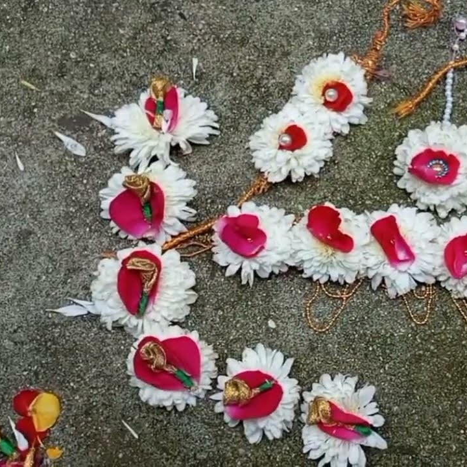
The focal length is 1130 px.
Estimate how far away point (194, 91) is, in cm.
73.0
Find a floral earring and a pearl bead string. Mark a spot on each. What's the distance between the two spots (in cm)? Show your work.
Floral earring: at (442, 154), depth ≈ 69.9 cm
Pearl bead string: at (454, 54), depth ≈ 73.4 cm
Gap across the image ≈ 6.9 cm
Depth gap = 73.4 - 69.9 = 3.5 cm
Straight-line distance = √(gap across the image² + depth gap²) = √(6.9² + 3.5²) = 7.7 cm
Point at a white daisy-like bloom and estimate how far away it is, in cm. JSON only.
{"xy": [163, 128], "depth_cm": 70.7}
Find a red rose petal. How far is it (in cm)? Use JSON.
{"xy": [135, 281], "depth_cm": 68.8}
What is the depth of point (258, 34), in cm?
73.5
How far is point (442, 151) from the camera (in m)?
0.70
